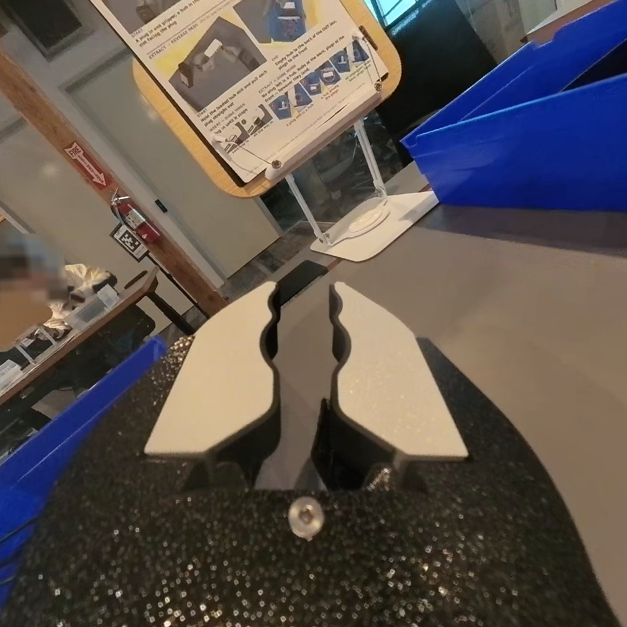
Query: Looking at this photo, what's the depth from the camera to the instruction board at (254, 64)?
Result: 40cm.
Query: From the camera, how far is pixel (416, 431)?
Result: 7cm.
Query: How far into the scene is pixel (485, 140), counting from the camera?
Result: 28cm.
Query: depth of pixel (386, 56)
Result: 45cm.
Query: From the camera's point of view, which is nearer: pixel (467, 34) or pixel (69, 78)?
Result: Pixel (467, 34).
